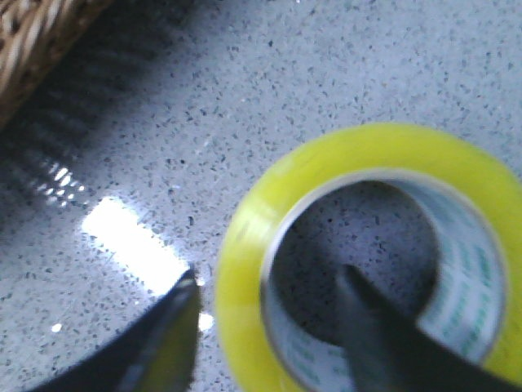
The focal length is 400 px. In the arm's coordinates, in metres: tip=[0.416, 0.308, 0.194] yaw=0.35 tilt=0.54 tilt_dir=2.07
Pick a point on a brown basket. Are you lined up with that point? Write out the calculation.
Brown basket: at (38, 28)
Where the gripper would land: (270, 290)
Error right in the image ≈ -0.073 m
Error up in the image ≈ 0.087 m
Image right, in the arm's axes = (cos(yaw), sin(yaw)) = (cos(0.35), sin(0.35)) = (0.939, 0.343)
Image up, in the arm's axes = (-sin(yaw), cos(yaw)) = (-0.343, 0.939)
Move = error right × image right + error up × image up = -0.073 × (0.939, 0.343) + 0.087 × (-0.343, 0.939) = (-0.098, 0.057) m
Target = tip + move = (0.416, 0.308) + (-0.098, 0.057) = (0.318, 0.365) m
Distance to move = √((-0.098)² + 0.057²) = 0.113 m
Lined up (within 0.02 m)? 0.113 ≥ 0.02, so no
